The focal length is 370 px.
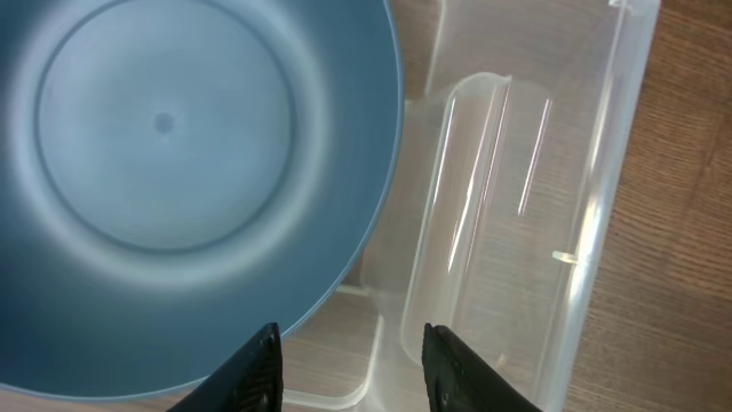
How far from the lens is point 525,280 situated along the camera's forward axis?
0.212 metres

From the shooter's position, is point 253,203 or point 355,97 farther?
point 253,203

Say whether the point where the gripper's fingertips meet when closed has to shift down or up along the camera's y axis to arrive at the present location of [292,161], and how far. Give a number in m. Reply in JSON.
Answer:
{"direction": "up", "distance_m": 0.056}

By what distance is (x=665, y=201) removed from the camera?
213 mm

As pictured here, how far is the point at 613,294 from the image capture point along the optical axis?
0.215 meters

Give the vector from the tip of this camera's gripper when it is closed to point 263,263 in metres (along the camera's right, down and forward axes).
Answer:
(-0.047, -0.007, 0.082)

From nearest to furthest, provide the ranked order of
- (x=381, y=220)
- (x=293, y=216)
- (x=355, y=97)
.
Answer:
(x=355, y=97)
(x=293, y=216)
(x=381, y=220)

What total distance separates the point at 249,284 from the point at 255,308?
0.016 meters

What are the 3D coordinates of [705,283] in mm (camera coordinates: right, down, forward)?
(202, 46, 217)

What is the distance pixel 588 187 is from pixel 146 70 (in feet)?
0.797

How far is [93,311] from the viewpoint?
0.518 ft

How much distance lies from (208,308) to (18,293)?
2.99 inches

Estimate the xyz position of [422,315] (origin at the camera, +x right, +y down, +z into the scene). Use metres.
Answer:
(0.034, 0.063, 0.211)

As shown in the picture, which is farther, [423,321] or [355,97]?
[423,321]

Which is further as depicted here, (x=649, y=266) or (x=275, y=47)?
(x=649, y=266)

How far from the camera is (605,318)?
0.708 ft

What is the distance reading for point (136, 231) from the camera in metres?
0.182

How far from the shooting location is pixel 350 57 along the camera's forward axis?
0.159 m

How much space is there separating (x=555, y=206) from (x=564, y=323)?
0.224 ft

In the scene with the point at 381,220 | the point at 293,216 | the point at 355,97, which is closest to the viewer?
the point at 355,97

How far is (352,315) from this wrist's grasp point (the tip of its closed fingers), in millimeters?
118

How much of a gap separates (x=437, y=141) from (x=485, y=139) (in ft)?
0.089

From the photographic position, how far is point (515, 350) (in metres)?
0.215

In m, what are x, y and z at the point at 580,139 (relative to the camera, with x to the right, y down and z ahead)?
(0.123, -0.037, 0.208)

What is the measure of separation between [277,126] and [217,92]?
0.034m

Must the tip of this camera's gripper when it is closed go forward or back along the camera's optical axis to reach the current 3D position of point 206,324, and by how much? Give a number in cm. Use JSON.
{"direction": "forward", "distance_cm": 6.2}

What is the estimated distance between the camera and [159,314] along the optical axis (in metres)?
0.162
